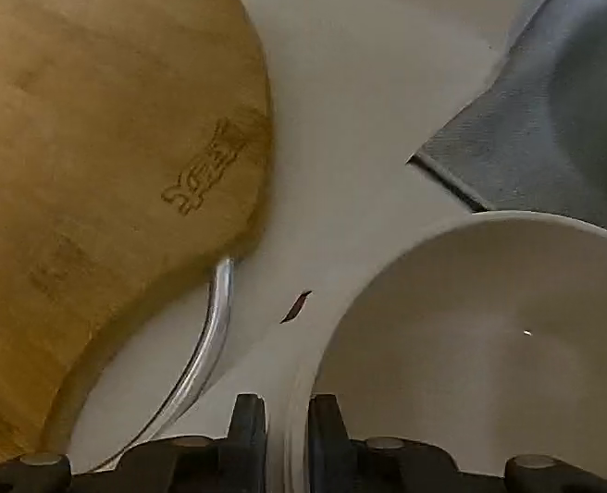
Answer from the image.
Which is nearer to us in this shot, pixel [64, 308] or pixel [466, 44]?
Pixel [64, 308].
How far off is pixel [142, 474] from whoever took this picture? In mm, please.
About 90 millimetres.
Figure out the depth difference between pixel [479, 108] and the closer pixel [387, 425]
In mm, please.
About 96 millimetres.
